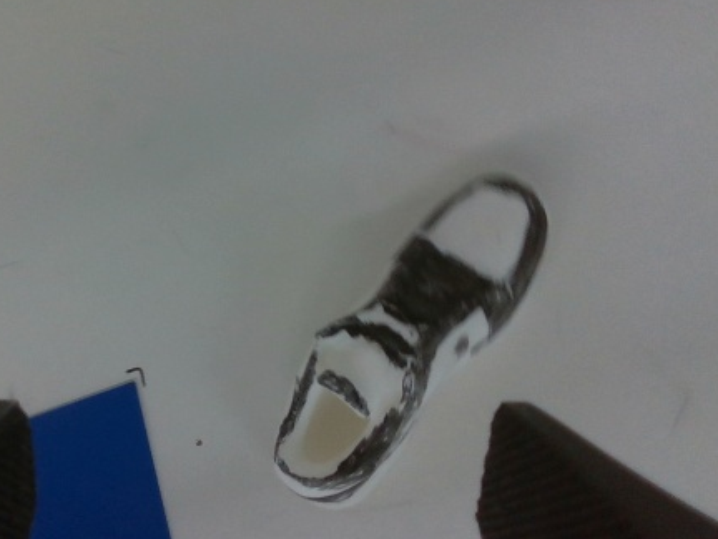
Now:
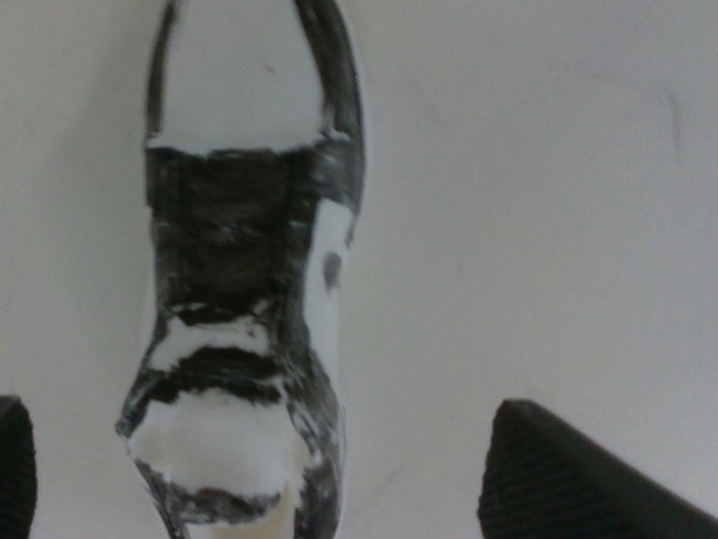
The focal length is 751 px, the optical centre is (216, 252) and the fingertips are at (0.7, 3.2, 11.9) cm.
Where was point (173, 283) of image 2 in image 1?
[389, 291]
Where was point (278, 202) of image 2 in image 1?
[462, 291]
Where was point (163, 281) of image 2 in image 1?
[385, 288]
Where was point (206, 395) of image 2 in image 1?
[372, 343]
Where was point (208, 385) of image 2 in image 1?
[376, 339]
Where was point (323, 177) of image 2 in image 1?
[489, 300]
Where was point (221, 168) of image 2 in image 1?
[446, 263]
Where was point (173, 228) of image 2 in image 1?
[406, 271]
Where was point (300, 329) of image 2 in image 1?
[433, 350]
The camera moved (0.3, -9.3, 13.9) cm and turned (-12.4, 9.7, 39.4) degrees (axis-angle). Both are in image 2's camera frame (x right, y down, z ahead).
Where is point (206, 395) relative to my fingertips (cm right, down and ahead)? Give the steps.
In image 1: (372, 343)
Lens distortion: small
Corrected for the turn = (372, 343) rotated by (12.4, -9.7, -39.4) degrees = (221, 115)
Shift in y = 115 - 395 = -280 px
Pixels from centre = 115 - 252 = -137 px
Depth = (focal length * move down - pixels from centre * move ahead) / shift = (751 * (-9.3) - (-137) * 13.9) / (-280) = (-6984.3 - (-1904.3)) / (-280) = -5080 / (-280) = 18.1 cm
Right of the camera = (x - centre x) * depth / focal length = (206 - 216) * 18.1 / 751 = -0.2 cm
Down from the camera = (y - centre y) * depth / focal length = (395 - 252) * 18.1 / 751 = 3.4 cm
Offset = (right, down, depth) - fingertips = (-0.2, 3.4, 18.1) - (0.7, 3.2, 11.9) = (-0.9, 0.2, 6.2) cm
Is that point where the fingertips would close? no
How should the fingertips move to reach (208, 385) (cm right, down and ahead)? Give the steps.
In image 1: (376, 339)
Lens distortion: small
Corrected for the turn = (376, 339) rotated by (12.4, -9.7, -39.4) degrees = (221, 110)
Shift in y = 110 - 385 = -275 px
Pixels from centre = 110 - 252 = -142 px
Depth = (focal length * move down - pixels from centre * move ahead) / shift = (751 * (-9.3) - (-142) * 13.9) / (-275) = (-6984.3 - (-1973.8)) / (-275) = -5010.5 / (-275) = 18.2 cm
Right of the camera = (x - centre x) * depth / focal length = (208 - 216) * 18.2 / 751 = -0.2 cm
Down from the camera = (y - centre y) * depth / focal length = (385 - 252) * 18.2 / 751 = 3.2 cm
Offset = (right, down, depth) - fingertips = (-0.2, 3.2, 18.2) - (0.7, 3.2, 11.9) = (-0.9, 0.0, 6.3) cm
Is that point where the fingertips would close? no
